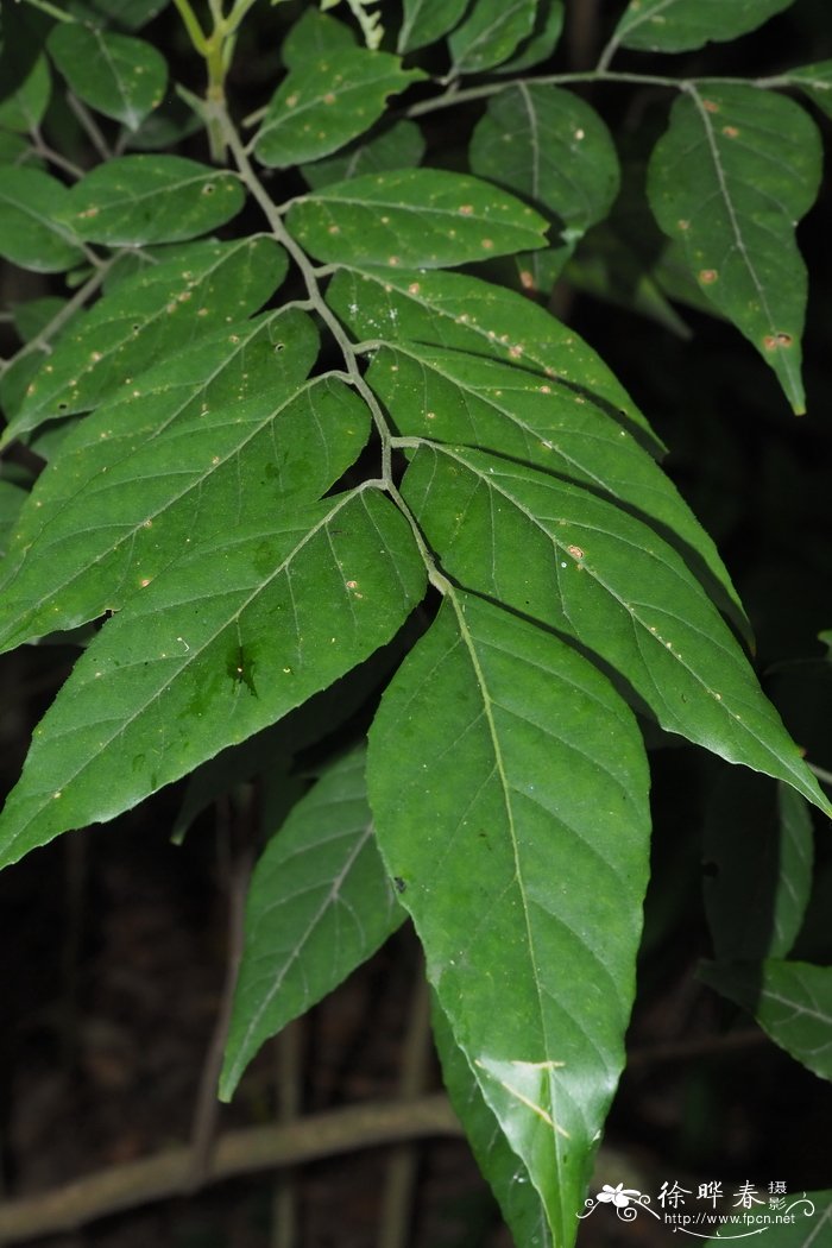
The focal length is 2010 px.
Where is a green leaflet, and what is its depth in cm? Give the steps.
Location: (544, 439)
Edges: (379, 352), (747, 622)
Size in pixels = √((747 − 379)² + (622 − 352)²) = 456 px
Physical size ≈ 8.5 cm
Depth = focal length × physical size / size in pixels = 2010 × 8.5 / 456 = 37.5 cm
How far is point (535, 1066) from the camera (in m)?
0.304
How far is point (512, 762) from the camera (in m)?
0.321
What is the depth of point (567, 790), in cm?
32.0
